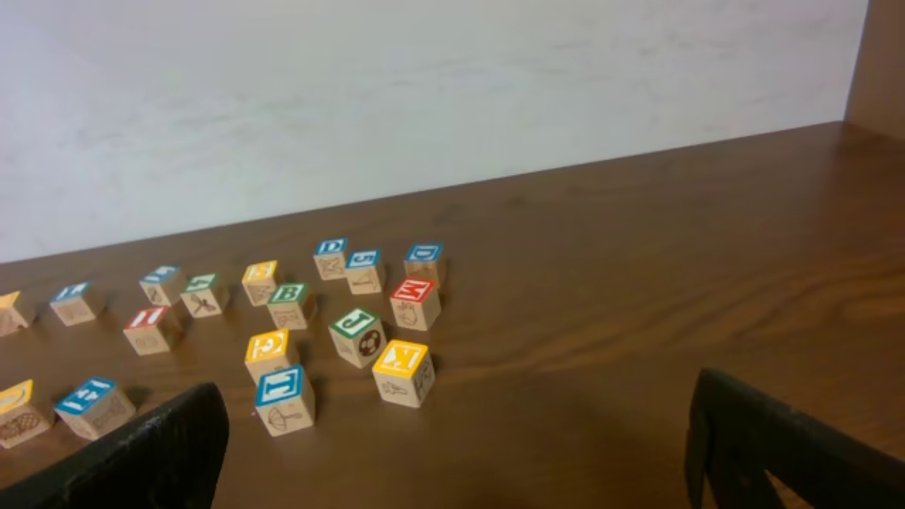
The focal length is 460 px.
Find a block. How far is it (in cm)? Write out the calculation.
Position in the image: (403, 366)
Opposite edges: (374, 366), (435, 379)
Size in the image = √((435 − 374)² + (379 − 366)²) = 62 px
Physical size ≈ 4.3 cm
Depth = focal length × physical size / size in the image = 460 × 4.3 / 62 = 31.9 cm
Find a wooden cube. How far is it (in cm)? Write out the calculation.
Position in the image: (284, 402)
Opposite edges: (276, 372), (293, 430)
Size in the image = √((293 − 276)² + (430 − 372)²) = 60 px
Physical size ≈ 4.0 cm
Depth = focal length × physical size / size in the image = 460 × 4.0 / 60 = 30.7 cm
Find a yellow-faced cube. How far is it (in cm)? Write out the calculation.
Position in the image: (262, 276)
Opposite edges: (257, 263), (265, 305)
Size in the image = √((265 − 257)² + (305 − 263)²) = 43 px
Physical size ≈ 4.1 cm
Depth = focal length × physical size / size in the image = 460 × 4.1 / 43 = 43.9 cm
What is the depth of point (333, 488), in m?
0.268
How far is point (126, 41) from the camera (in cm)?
51.0
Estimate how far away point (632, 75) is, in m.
0.563
